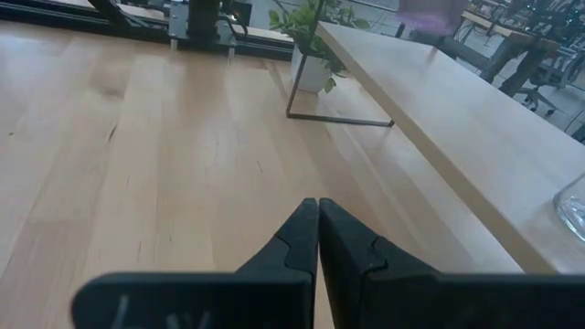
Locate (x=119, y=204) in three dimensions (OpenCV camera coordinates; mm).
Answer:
(-155, 38, 267)

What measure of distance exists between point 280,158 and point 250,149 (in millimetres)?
39

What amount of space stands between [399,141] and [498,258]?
0.223 metres

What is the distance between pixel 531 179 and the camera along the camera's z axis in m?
0.192

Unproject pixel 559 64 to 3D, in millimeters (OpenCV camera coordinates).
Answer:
(2736, -999, 2998)

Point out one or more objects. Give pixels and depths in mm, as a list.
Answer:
- shelf (457,119): 243 mm

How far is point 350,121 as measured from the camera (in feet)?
1.649

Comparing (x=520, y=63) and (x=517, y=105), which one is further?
(x=520, y=63)

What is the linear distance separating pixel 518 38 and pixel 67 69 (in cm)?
364.9

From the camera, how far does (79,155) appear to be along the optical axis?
297mm

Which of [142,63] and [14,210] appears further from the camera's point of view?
[142,63]

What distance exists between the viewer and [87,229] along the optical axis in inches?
9.47

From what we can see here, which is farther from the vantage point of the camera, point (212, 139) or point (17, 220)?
point (212, 139)

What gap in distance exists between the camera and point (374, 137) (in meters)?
0.485

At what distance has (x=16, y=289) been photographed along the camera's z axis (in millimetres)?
197

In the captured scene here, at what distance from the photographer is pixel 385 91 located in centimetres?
24.8

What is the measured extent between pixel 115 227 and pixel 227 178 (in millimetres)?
116

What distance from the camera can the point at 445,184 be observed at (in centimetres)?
43.6
